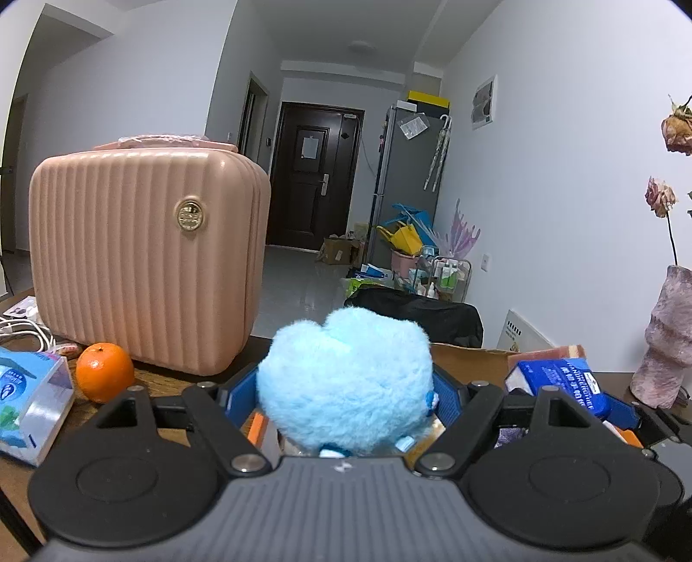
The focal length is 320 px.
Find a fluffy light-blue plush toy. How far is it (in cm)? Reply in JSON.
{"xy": [349, 383], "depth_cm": 10.7}
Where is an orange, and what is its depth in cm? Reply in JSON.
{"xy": [104, 371], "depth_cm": 22.8}
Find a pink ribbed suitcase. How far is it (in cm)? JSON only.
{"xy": [147, 242], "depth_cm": 25.9}
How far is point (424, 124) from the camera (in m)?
2.538
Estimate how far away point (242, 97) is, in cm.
268.2
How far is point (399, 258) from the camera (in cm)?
253.5
